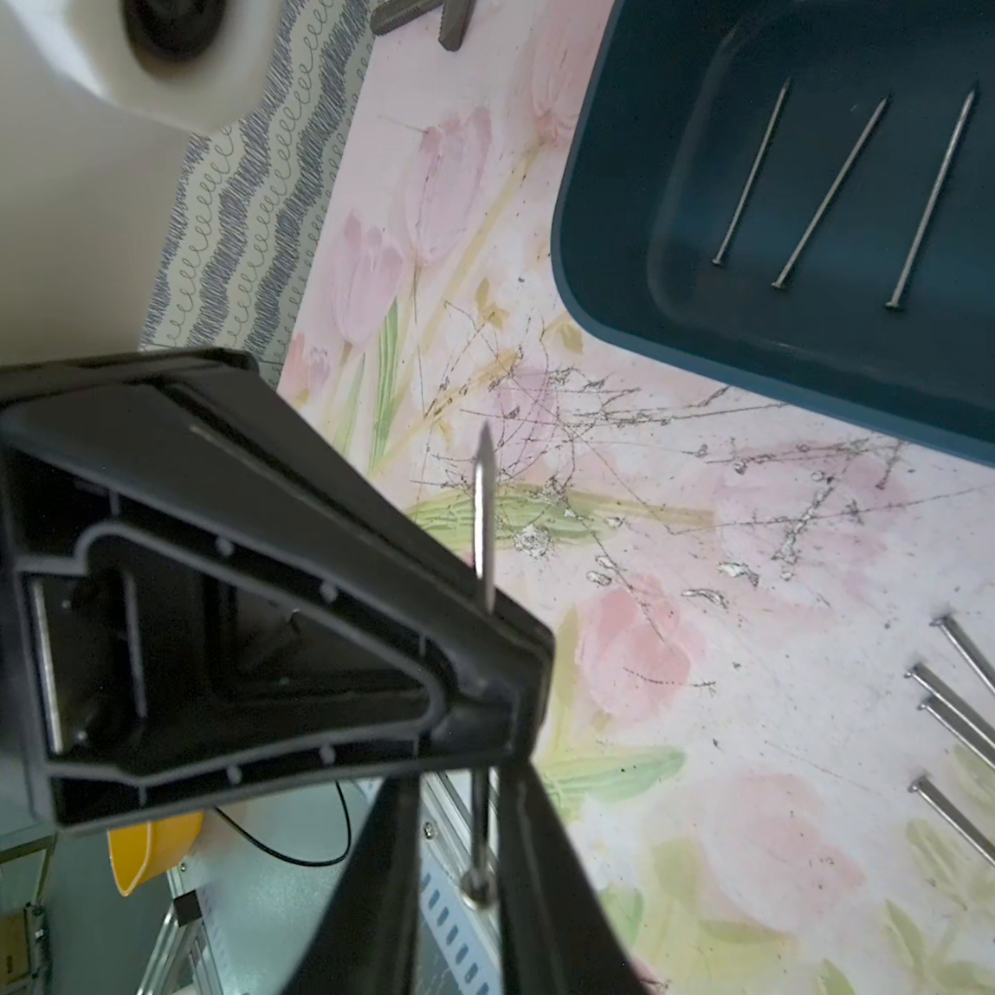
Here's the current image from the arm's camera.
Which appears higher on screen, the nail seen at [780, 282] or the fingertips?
The nail seen at [780, 282]
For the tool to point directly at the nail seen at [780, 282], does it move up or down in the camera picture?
Up
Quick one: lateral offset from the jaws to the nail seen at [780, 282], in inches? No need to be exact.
5 inches to the right
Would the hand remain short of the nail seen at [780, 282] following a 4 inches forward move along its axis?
Yes
